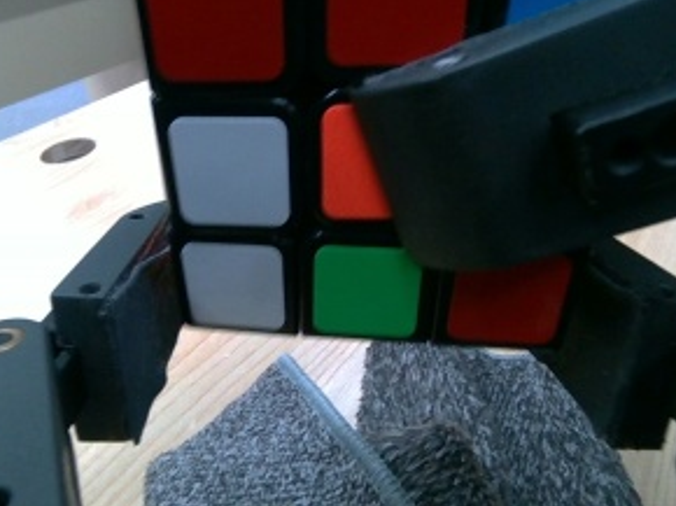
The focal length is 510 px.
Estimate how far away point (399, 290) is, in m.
0.079
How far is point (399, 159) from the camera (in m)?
0.078
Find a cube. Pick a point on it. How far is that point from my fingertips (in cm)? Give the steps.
Where the fingertips would meet: pixel (338, 261), depth: about 11.4 cm
Cube: pixel (269, 183), depth: about 7.4 cm
Ahead = object depth - fingertip depth = 7.4 - 11.4 = -4.0 cm
Right of the fingertips: about -1.3 cm
Down from the fingertips: about -1.4 cm
Straight-line distance = sqrt(ahead^2 + right^2 + down^2) = sqrt((-4.0)^2 + (-1.3)^2 + (-1.4)^2) = 4.4 cm
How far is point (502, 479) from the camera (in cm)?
18.0
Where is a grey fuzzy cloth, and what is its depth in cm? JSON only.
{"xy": [385, 439], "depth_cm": 19.7}
